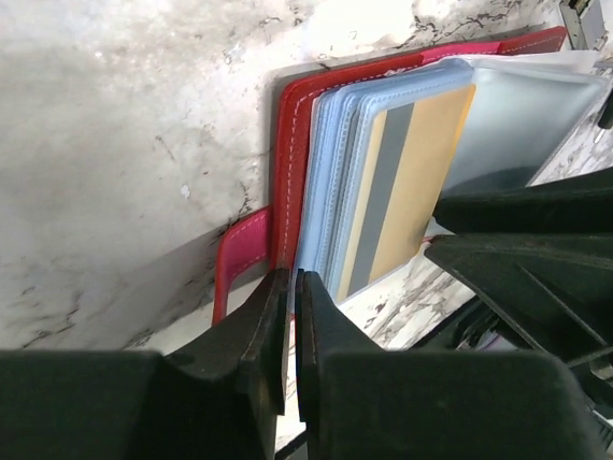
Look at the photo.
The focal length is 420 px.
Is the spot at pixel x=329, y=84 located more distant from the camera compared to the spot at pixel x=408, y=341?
No.
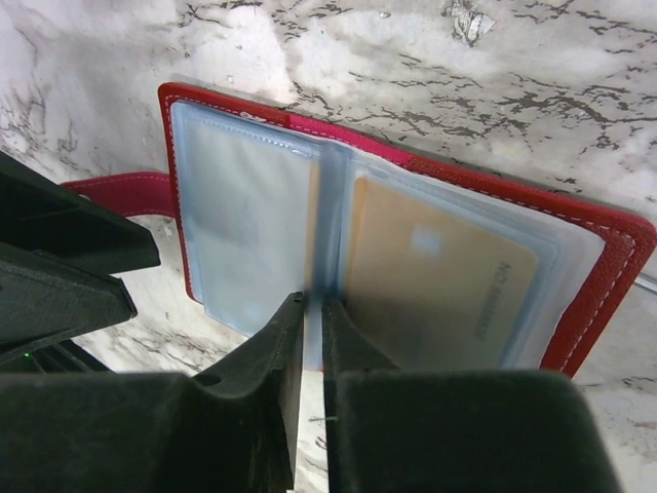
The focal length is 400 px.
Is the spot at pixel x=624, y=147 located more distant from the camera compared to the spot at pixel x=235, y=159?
No.
